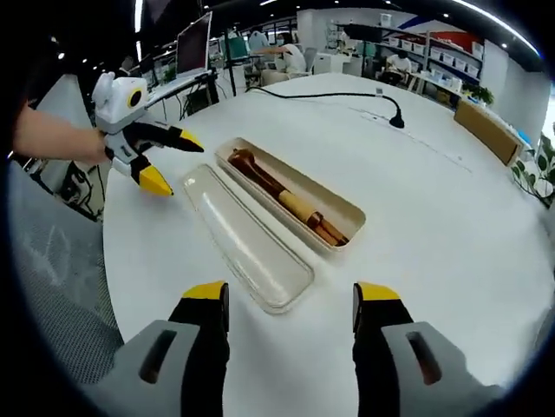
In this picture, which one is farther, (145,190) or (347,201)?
(145,190)

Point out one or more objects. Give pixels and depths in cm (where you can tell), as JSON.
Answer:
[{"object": "laptop", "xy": [192, 43]}, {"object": "beige cutlery case", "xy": [290, 193], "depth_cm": 19.6}, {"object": "small microphone", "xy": [396, 120], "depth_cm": 32.4}]

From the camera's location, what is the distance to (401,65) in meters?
2.611

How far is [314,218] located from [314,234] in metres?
0.021

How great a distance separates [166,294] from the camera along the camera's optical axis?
0.141m

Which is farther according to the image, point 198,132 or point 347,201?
point 198,132

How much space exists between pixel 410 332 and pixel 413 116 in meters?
0.549

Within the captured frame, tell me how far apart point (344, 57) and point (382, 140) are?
397.2 cm

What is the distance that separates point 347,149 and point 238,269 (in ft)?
0.768

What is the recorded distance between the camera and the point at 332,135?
30.6cm

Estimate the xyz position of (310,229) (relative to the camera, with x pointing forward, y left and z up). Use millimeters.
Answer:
(153, -20, -22)

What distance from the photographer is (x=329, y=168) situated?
244 millimetres

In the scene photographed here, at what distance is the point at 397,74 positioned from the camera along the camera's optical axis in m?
2.749

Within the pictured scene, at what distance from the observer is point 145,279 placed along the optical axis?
15.1 centimetres

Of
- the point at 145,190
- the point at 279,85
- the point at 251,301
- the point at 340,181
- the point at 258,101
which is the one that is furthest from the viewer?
the point at 279,85

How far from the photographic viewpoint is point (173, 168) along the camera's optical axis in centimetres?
29.0

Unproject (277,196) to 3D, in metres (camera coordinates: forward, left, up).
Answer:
(0.196, 0.010, 0.007)

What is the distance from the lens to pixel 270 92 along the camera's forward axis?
1.697ft
